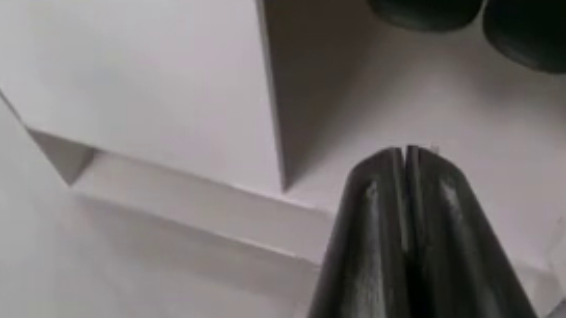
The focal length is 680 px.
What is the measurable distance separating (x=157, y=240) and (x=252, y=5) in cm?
44.5

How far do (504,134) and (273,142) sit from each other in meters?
0.253

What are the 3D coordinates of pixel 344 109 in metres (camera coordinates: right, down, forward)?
(0.065, -0.051, 0.710)

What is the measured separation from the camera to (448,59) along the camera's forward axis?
0.730 m

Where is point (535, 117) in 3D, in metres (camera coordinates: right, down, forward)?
(0.263, -0.044, 0.690)

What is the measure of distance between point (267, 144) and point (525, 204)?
0.860 ft

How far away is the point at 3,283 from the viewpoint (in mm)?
823

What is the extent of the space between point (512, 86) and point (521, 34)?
0.283 metres

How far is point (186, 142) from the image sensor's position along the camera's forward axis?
0.640 metres

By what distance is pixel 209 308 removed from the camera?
0.787 metres

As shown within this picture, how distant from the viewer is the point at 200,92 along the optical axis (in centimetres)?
55.9

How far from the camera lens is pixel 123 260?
2.688 ft

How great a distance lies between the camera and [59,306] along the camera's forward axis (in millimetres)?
804

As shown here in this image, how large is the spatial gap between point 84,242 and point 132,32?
1.278 feet

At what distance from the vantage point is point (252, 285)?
0.792m

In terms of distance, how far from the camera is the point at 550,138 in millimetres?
679

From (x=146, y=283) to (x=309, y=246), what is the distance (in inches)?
7.65

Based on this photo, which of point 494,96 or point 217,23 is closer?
point 217,23

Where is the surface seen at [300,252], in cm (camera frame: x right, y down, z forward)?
(2.1, 10.7, 77.9)

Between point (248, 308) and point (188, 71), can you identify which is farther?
point (248, 308)
